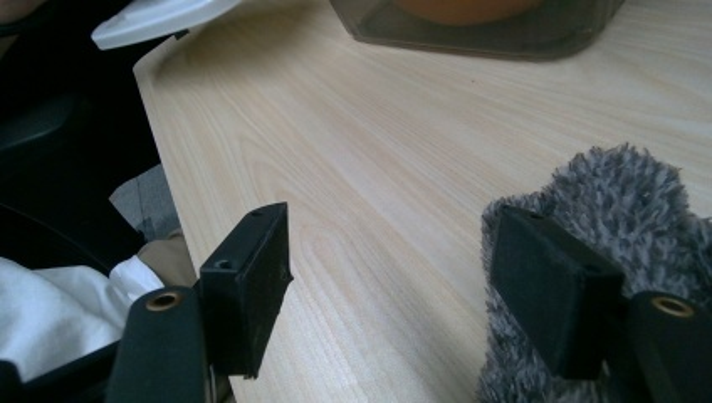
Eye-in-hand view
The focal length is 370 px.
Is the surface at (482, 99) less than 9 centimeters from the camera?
no
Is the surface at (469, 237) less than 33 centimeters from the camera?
yes
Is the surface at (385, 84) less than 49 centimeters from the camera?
yes
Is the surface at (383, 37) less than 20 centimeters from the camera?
no
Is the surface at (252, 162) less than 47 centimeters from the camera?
yes
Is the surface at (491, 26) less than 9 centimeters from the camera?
no
